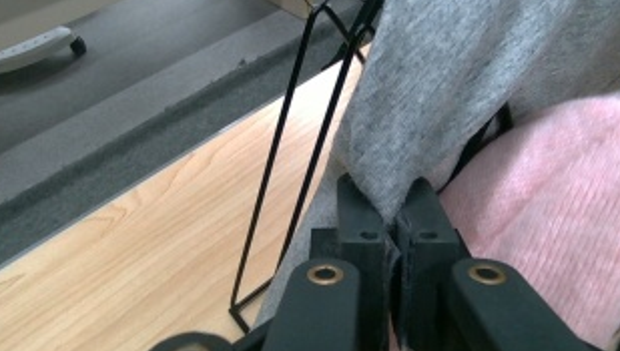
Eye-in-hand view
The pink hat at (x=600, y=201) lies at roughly 3.8 inches from the camera.
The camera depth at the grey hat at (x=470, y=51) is 3.4 inches.
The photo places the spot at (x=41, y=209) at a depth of 45.7 inches.
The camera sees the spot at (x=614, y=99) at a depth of 4.5 inches.
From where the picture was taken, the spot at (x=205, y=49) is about 61.3 inches away.
